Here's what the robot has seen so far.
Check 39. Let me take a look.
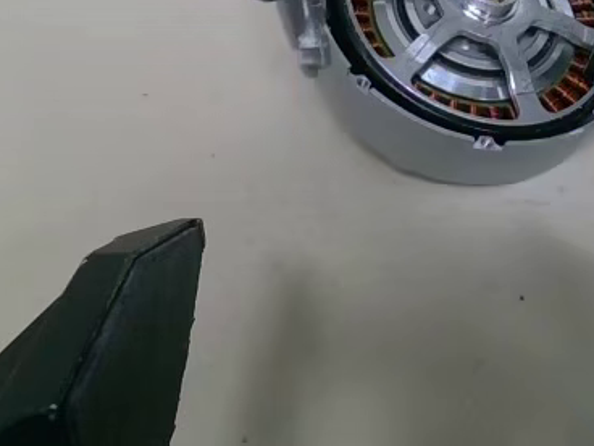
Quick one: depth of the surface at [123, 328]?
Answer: ~7.3 cm
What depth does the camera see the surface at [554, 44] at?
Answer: ~15.2 cm
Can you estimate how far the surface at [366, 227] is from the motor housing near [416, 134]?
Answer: ~2.4 cm
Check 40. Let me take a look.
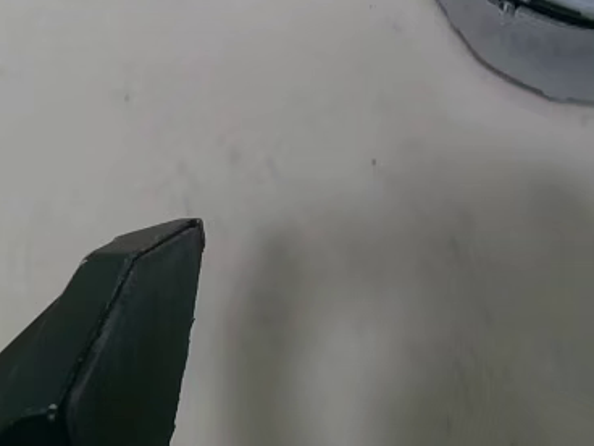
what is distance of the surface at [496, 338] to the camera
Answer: ~12.1 cm
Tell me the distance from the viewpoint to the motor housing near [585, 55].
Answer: ~12.5 cm
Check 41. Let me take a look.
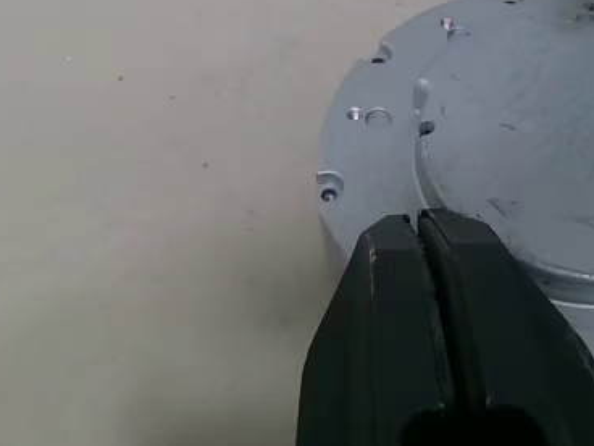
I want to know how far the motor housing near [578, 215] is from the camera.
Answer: ~10.5 cm
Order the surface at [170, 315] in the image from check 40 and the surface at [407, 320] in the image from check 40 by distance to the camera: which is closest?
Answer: the surface at [170, 315] in the image from check 40
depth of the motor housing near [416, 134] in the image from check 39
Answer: ~14.5 cm
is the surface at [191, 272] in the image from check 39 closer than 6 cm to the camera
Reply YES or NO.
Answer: NO
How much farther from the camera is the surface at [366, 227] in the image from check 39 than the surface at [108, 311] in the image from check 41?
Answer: 2.1 cm
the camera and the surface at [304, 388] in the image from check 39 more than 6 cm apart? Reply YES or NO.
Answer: YES
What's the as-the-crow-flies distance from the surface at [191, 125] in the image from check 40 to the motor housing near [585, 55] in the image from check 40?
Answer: ~8.7 cm
